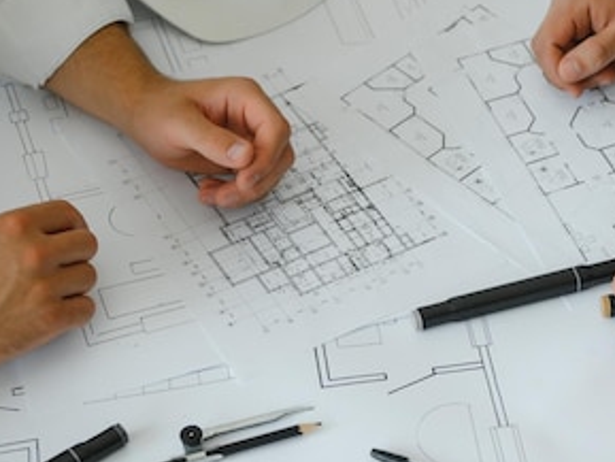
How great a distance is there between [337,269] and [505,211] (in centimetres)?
17

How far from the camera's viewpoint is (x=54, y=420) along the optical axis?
1134 mm

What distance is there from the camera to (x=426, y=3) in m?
1.47

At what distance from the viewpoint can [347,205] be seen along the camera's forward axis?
4.25 ft

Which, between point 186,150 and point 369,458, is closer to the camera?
point 369,458

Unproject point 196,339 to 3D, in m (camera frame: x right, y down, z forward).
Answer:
(-0.09, 0.09, 1.19)

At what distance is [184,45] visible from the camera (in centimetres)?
147

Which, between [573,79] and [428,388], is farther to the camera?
[573,79]

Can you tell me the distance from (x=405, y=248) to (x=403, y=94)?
20 centimetres

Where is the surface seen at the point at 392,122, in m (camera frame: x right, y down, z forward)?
(0.08, -0.11, 1.36)

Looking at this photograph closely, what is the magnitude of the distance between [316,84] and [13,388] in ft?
1.46

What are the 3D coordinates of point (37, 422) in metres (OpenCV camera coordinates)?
(-0.22, 0.16, 1.13)

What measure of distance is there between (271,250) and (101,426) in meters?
0.24

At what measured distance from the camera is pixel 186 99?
4.36 feet

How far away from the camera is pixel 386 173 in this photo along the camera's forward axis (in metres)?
1.32

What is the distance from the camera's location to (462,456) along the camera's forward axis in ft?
3.57

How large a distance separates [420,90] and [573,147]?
0.54 ft

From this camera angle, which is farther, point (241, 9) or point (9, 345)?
point (241, 9)

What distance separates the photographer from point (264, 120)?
1278 mm

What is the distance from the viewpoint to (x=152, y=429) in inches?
44.1

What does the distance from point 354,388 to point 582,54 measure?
0.42m
